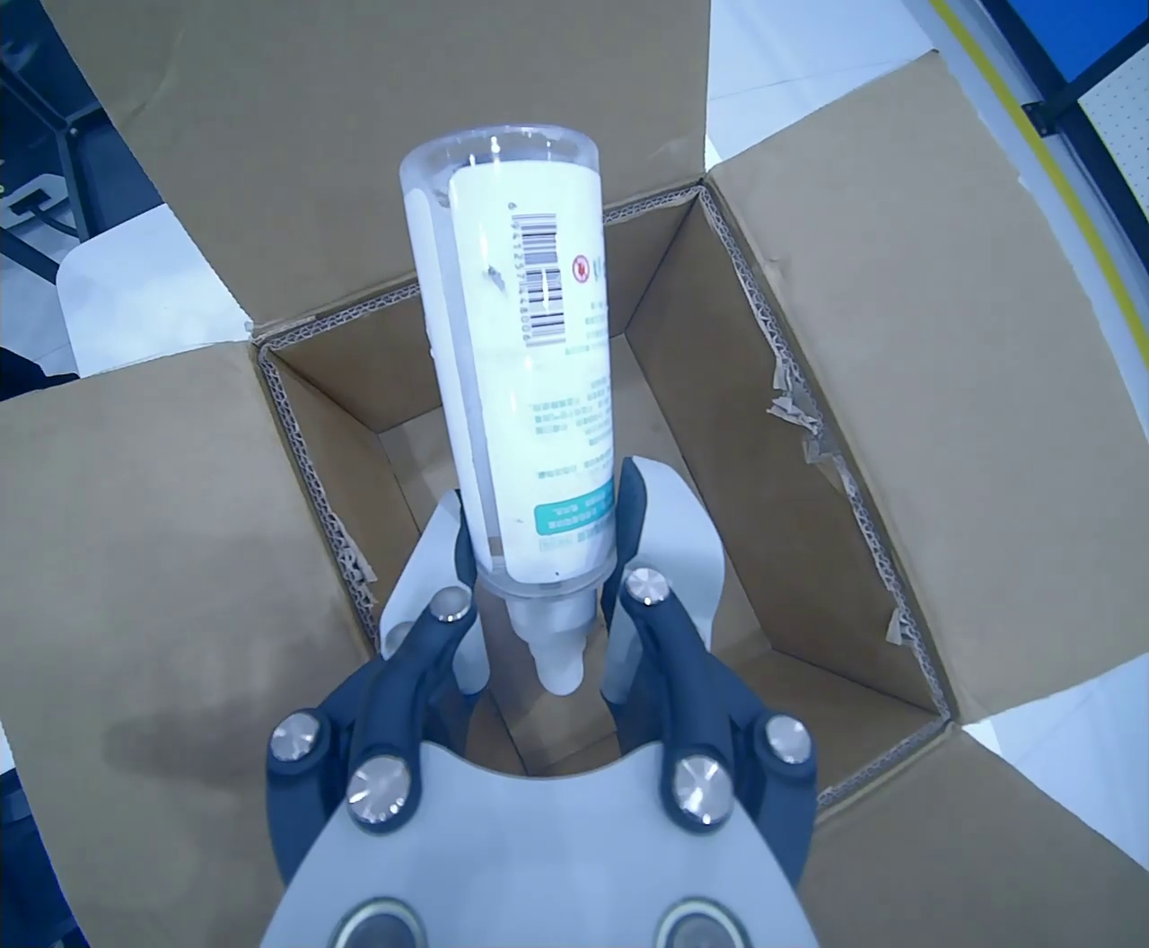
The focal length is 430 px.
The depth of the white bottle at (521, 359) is 3.3 inches.
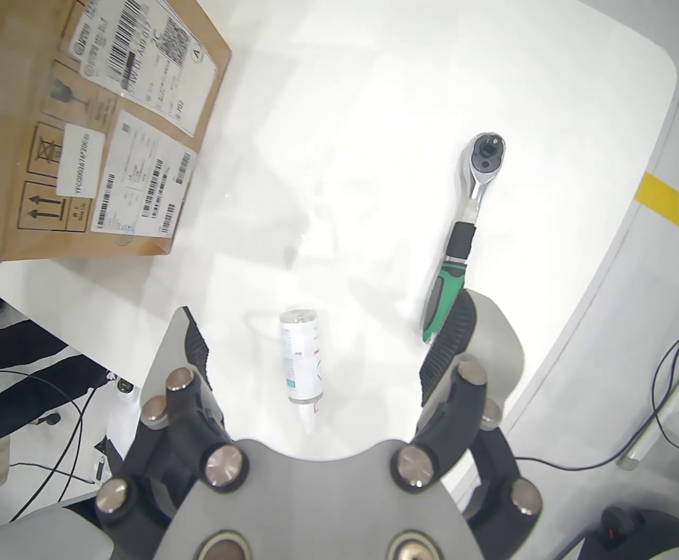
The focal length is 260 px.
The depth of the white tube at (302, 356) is 10.5 inches.
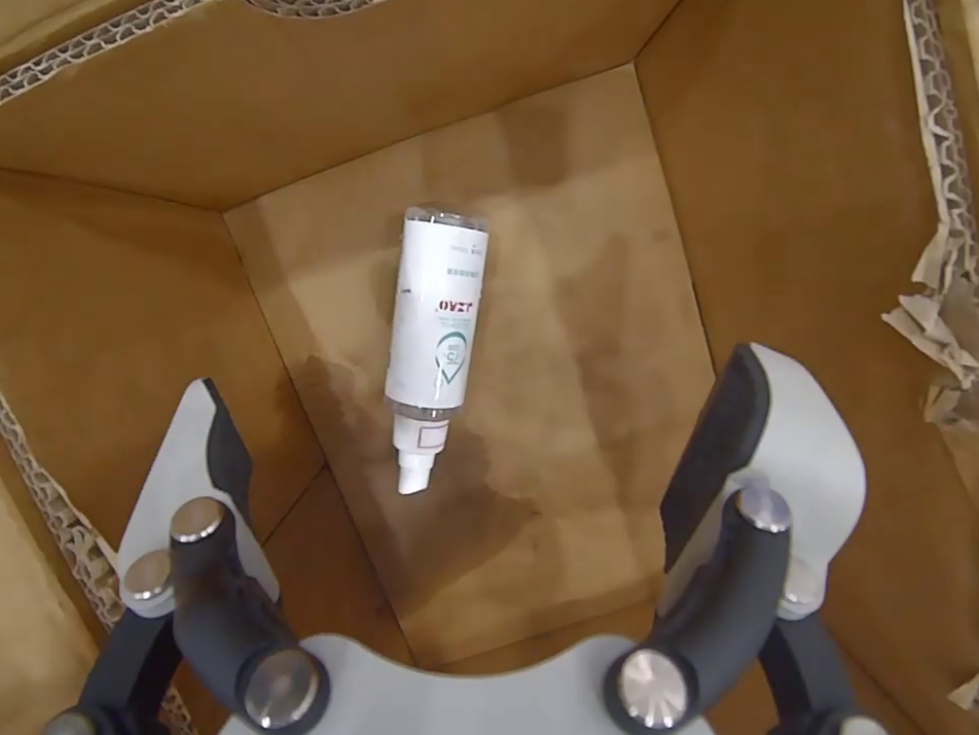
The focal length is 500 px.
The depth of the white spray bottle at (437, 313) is 8.6 inches.
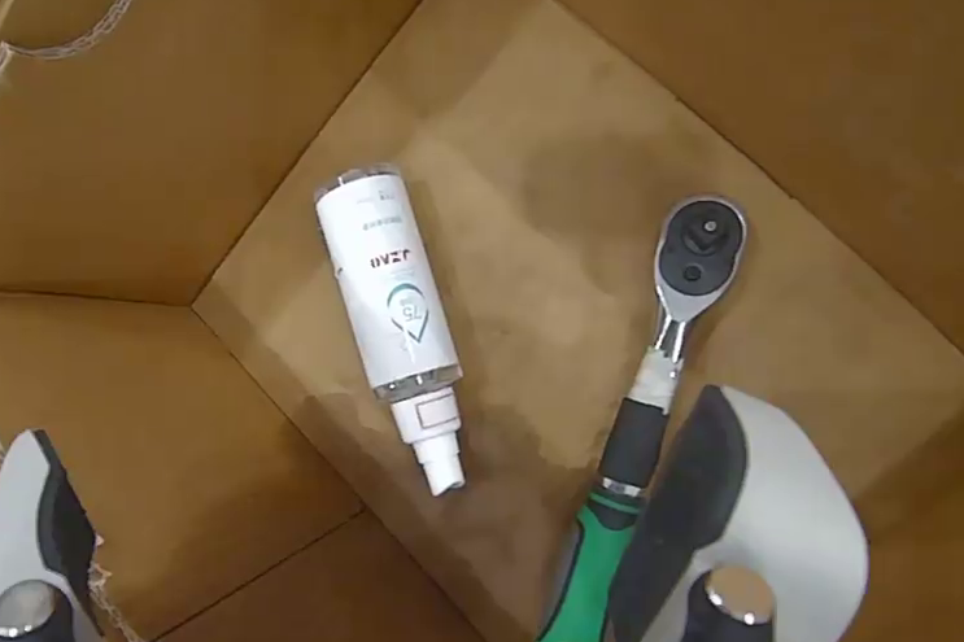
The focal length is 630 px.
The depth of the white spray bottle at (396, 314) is 9.8 inches.
